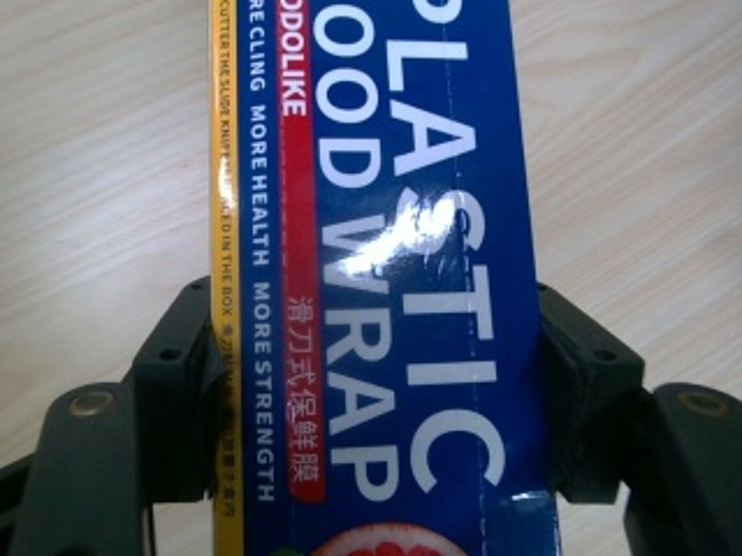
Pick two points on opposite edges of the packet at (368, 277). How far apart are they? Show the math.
Actual size ~ 5.5 cm
Opposite edges: (211, 279), (531, 275)
Size in pixels = sqrt((531 - 211)**2 + (279 - 275)**2) = 320 px
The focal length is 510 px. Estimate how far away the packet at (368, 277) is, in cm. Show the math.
Distance = focal length * actual size / size in pixels = 510 * 5.5 / 320 = 8.8 cm
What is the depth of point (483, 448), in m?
0.08
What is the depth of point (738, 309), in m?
0.26
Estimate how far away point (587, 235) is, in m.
0.25
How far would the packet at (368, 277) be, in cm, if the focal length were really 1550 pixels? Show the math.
Distance = focal length * actual size / size in pixels = 1550 * 5.5 / 320 = 26.6 cm
